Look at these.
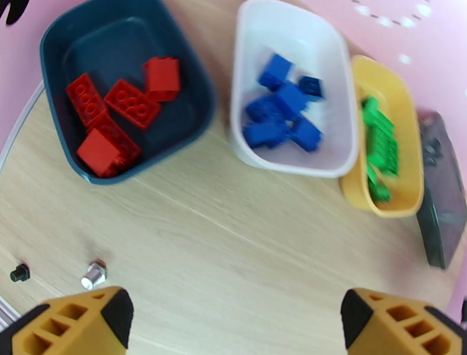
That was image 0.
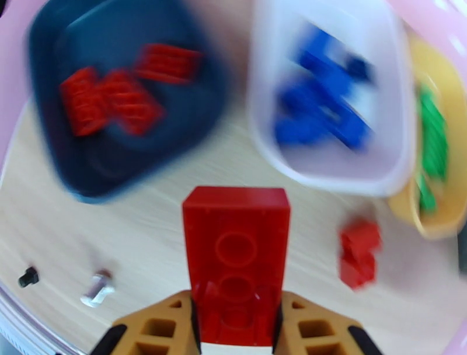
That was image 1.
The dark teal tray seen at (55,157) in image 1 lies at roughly 15.7cm from the camera.
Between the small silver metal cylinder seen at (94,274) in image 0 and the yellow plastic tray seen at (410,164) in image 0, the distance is 49.1cm.
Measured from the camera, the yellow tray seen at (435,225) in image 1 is 21.8cm away.
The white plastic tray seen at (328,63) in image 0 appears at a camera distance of 33.2cm.
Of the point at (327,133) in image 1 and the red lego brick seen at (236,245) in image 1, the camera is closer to the red lego brick seen at (236,245) in image 1.
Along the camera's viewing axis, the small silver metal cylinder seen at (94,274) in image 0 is 21.9cm out.
